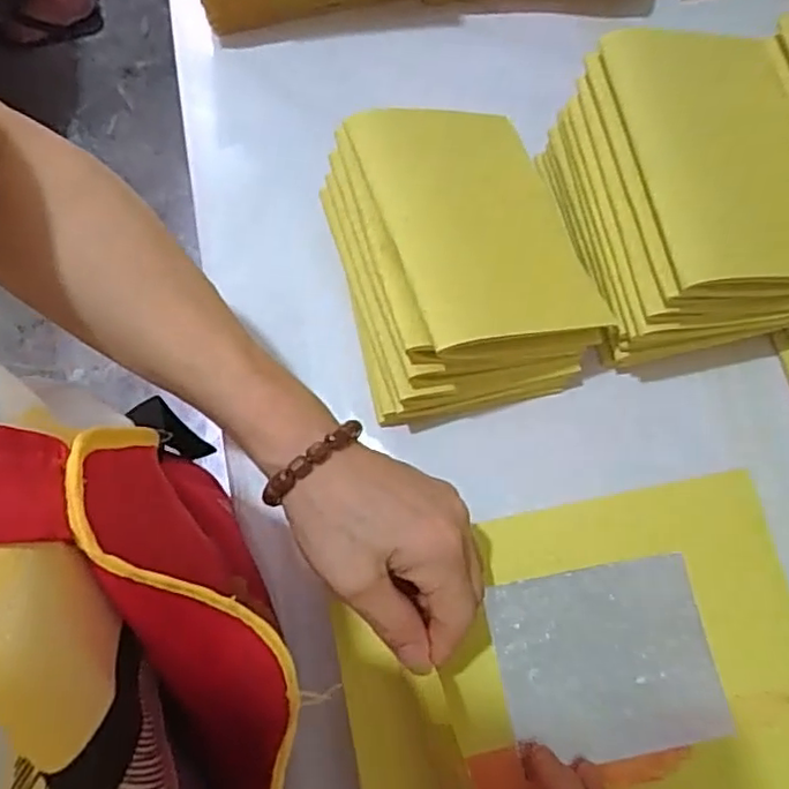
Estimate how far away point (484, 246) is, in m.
0.37
